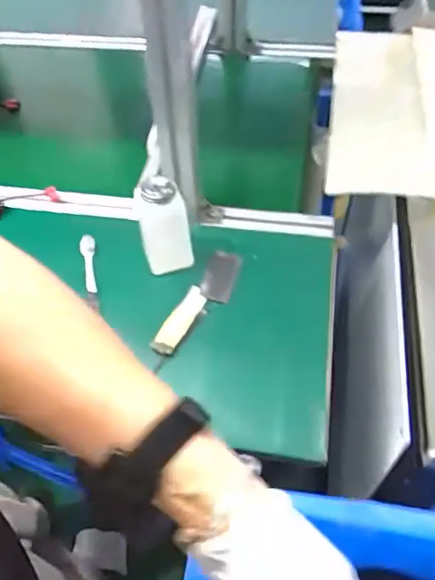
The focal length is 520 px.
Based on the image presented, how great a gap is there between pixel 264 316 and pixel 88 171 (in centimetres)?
43.8

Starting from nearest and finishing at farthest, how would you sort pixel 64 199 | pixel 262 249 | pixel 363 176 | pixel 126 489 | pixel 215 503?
pixel 215 503 < pixel 262 249 < pixel 64 199 < pixel 363 176 < pixel 126 489

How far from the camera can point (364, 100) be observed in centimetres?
86.0

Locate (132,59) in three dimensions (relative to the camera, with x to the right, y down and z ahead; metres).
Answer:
(-0.163, -0.443, 1.006)

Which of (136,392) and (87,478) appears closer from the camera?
(136,392)

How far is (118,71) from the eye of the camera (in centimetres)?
101.4

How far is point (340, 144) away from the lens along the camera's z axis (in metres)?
0.912

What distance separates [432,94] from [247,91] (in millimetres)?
434

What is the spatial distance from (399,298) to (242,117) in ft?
2.362

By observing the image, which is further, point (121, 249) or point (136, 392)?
point (121, 249)

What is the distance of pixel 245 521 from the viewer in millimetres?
268

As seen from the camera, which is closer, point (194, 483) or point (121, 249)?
point (194, 483)

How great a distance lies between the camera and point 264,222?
685 mm

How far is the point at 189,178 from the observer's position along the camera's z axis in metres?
1.460

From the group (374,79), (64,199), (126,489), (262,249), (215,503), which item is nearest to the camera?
(215,503)

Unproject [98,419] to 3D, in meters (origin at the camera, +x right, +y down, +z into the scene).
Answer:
(-0.064, 0.070, 0.279)

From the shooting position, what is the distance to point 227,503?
0.272m

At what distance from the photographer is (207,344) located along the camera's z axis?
594mm

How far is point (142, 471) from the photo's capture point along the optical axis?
115.6 cm

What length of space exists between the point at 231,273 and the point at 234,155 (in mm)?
752

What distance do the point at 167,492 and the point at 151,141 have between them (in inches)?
23.36

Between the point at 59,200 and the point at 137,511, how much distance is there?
2.522ft

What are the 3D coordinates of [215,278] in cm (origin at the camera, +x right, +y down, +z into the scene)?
(-0.3, -1.4, 63.5)
